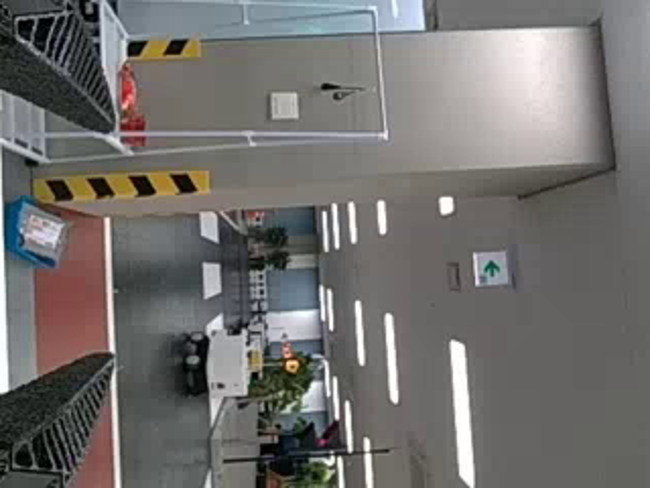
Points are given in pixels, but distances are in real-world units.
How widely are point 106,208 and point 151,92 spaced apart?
71.2 centimetres

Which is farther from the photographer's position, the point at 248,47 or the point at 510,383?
the point at 510,383

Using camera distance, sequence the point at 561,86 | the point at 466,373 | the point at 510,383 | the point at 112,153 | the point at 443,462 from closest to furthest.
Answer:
the point at 112,153
the point at 561,86
the point at 510,383
the point at 466,373
the point at 443,462

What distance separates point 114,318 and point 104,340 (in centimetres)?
28.4

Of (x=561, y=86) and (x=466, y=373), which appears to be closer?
(x=561, y=86)

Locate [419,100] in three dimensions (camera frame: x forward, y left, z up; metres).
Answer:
(2.085, -0.434, 0.668)

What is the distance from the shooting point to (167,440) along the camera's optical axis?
3.937 meters

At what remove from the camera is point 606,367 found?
7.636 feet

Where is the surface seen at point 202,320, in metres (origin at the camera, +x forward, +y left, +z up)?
(6.062, 1.733, -1.071)

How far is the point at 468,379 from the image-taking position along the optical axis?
3970 mm

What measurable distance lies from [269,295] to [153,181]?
29.854 feet

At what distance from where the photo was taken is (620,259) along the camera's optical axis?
218.7 centimetres

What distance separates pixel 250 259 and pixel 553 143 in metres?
9.412

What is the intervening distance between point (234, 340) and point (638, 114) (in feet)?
13.318

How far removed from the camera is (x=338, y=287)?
9445 millimetres

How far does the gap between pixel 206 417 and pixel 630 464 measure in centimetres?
492.5

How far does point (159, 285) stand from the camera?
4.009 meters

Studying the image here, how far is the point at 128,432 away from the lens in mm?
2984

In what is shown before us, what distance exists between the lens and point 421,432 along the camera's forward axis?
17.484ft

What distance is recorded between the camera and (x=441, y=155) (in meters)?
2.076

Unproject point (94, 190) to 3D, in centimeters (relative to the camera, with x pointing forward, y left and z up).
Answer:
(192.9, 105.8, 24.7)

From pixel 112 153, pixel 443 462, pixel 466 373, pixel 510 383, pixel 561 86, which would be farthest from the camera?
pixel 443 462

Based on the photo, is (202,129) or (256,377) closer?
(202,129)
